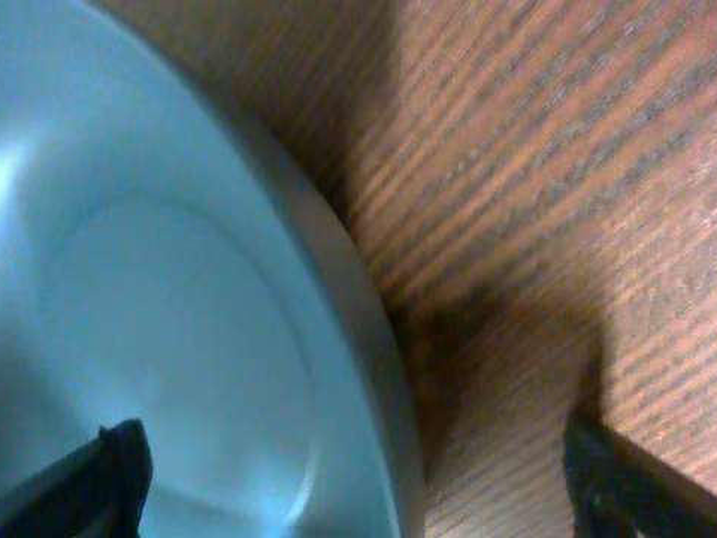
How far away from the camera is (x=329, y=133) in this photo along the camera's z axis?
0.363 feet

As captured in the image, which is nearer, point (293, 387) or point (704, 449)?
point (704, 449)

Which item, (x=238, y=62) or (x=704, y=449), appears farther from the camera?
(x=238, y=62)

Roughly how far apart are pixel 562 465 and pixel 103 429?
138mm

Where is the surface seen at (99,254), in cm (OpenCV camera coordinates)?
(-7.6, -0.4, 13.9)

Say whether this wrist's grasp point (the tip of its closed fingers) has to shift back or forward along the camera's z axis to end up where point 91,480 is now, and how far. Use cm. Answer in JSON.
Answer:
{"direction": "back", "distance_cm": 1.8}

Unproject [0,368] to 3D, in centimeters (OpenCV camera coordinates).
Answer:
(-12.5, 3.5, 16.5)

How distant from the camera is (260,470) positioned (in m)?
0.131

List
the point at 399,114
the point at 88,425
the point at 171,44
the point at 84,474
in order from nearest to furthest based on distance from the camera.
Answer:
1. the point at 84,474
2. the point at 399,114
3. the point at 171,44
4. the point at 88,425

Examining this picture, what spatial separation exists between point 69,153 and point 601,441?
0.139 m

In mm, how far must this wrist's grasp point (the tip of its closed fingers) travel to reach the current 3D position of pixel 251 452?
47

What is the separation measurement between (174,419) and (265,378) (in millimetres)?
40

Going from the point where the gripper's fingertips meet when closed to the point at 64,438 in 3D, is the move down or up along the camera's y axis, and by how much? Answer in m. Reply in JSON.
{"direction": "down", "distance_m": 0.024}

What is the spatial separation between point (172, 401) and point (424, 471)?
7.5 cm

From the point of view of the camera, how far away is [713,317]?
0.084 meters

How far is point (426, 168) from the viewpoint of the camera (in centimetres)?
10.2

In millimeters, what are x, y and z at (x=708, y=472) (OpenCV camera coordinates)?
(64, 37, 89)

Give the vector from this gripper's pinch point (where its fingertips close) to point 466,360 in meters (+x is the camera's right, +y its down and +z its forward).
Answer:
(0.026, -0.015, 0.011)

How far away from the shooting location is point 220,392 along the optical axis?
0.131m

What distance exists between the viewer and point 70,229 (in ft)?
0.462

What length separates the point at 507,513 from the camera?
10.8 cm

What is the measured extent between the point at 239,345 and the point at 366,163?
2.21 inches

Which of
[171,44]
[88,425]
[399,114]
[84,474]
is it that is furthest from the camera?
[88,425]

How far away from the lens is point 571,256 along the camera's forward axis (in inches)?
3.65

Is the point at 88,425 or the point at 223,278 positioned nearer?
the point at 223,278

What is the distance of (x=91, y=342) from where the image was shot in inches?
5.94

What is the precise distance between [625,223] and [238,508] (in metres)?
0.122
